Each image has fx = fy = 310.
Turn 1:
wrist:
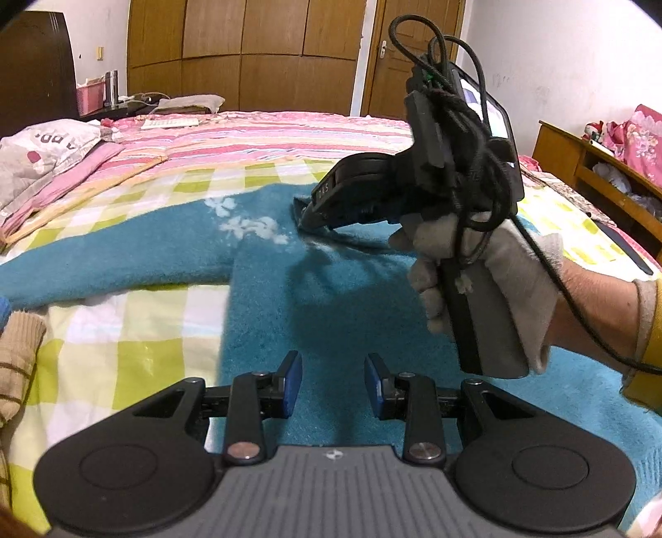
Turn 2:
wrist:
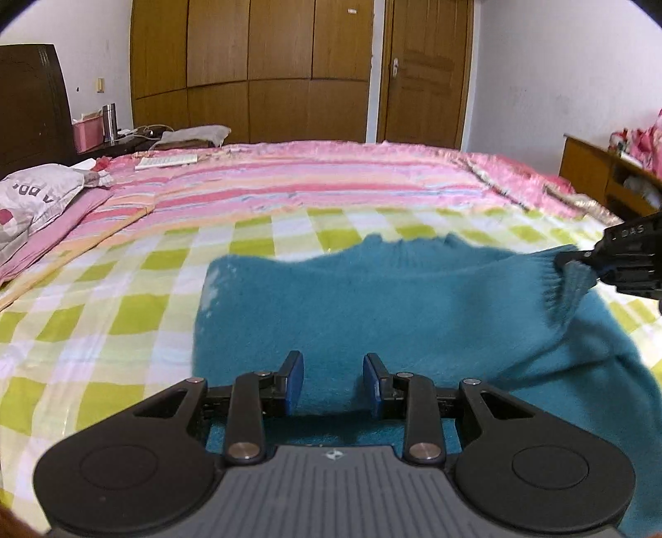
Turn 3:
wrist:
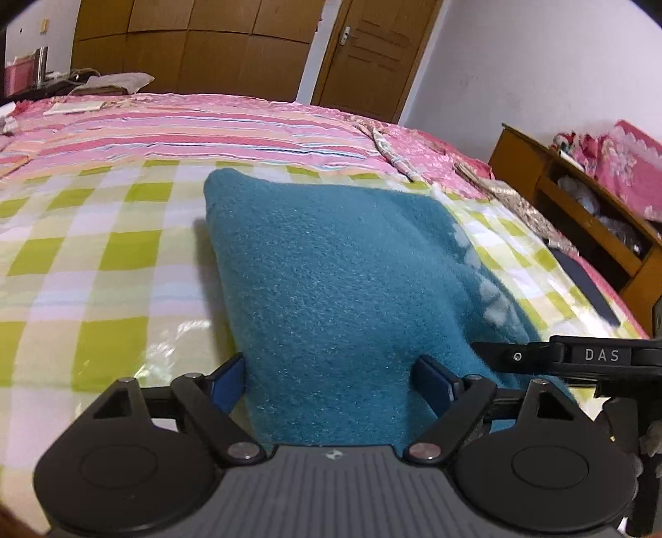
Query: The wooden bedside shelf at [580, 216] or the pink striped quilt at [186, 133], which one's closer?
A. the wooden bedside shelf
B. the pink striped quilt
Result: B
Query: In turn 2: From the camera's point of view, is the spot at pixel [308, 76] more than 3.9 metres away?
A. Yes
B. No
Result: B
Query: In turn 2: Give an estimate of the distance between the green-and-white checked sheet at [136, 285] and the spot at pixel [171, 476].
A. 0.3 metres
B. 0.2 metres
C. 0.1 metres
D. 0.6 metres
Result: A
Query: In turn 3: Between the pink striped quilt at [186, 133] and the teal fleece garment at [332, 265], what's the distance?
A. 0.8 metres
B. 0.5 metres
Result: B
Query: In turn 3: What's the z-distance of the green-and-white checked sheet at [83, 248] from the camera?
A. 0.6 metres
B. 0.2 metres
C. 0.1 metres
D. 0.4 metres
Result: B
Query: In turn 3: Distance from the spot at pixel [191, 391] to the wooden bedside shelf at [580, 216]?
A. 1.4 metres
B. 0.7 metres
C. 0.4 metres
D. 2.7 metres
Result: A
